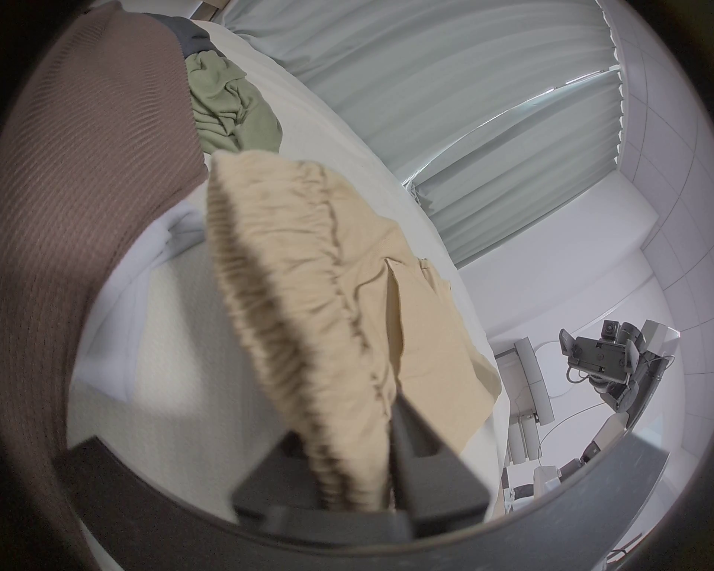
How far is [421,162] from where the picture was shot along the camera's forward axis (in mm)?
1091

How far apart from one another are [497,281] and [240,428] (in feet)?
7.691

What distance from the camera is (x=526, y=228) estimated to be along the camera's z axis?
1.635m

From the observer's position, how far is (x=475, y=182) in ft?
3.974

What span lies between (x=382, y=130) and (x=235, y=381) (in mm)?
1267

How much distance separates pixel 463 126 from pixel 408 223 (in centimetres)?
101.7

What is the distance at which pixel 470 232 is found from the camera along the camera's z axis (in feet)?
5.469

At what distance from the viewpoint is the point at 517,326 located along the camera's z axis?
1897 mm

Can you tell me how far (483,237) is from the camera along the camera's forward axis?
174.1cm

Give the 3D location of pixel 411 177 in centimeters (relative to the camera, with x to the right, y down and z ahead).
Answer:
(37.5, -74.1, 118.5)

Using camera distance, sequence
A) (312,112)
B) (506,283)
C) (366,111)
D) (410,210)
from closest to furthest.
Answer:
(312,112)
(410,210)
(366,111)
(506,283)

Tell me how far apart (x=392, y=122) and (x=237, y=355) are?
49.78 inches

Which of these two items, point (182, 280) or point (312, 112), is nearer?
point (182, 280)

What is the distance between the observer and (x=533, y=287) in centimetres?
154.7

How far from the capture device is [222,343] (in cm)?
6.6

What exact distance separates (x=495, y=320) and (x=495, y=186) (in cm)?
132.4

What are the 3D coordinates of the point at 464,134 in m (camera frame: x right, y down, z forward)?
(0.669, -0.945, 0.908)

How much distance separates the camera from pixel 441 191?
4.223 ft

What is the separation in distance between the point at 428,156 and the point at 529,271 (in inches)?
62.79

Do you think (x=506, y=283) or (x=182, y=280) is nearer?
(x=182, y=280)

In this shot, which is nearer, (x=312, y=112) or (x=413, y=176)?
(x=312, y=112)

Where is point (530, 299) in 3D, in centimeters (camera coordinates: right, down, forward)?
(178.2, 14.0, 155.9)

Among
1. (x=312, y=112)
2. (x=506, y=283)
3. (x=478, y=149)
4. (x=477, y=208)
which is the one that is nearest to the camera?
(x=312, y=112)
